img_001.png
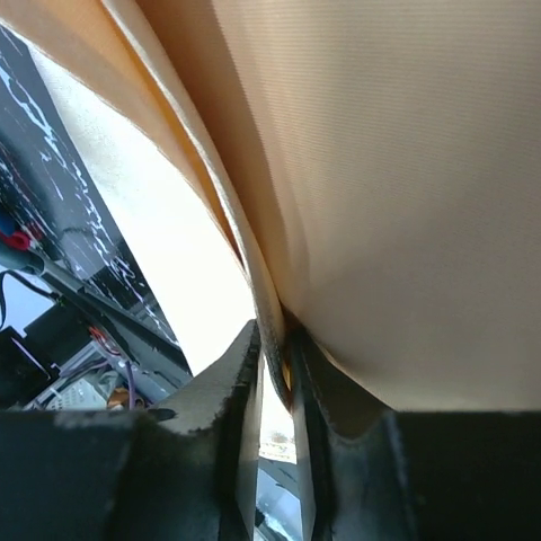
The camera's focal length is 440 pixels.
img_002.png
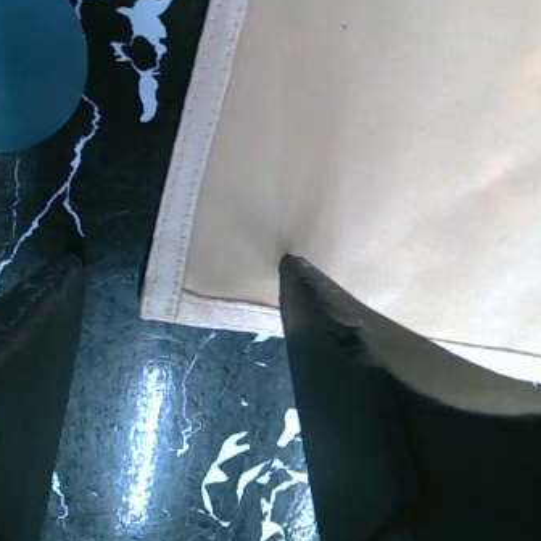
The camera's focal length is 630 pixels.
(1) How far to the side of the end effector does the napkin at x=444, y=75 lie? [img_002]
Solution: Approximately 5.9 centimetres to the right.
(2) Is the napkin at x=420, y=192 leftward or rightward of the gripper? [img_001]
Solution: The answer is right.
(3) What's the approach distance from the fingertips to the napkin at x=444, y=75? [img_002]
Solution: About 2.9 centimetres.
